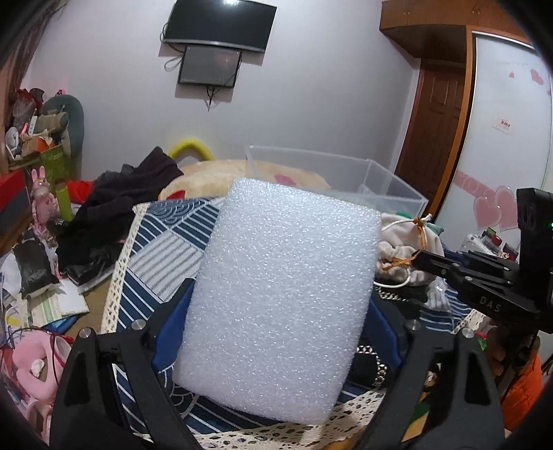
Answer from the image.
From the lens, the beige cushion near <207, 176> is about 24.4 in away.
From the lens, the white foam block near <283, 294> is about 3.2 in away.
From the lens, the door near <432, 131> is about 60.5 in away.
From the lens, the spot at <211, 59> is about 40.5 in away.
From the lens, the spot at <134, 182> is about 25.2 in away.
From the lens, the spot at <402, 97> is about 66.4 in away.
